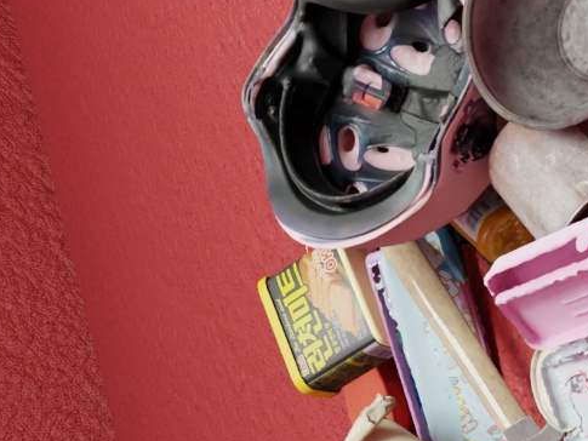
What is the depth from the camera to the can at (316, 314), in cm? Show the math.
Edge pixels: (305, 253), (351, 382)
True size across the line of sight ≈ 13.4 cm
Apparent size = √((351 − 305)² + (382 − 253)²) = 137 px
Focal length ≈ 1110 px
Distance from the camera = focal length × true size / apparent size = 1110 × 13.4 / 137 = 108.6 cm
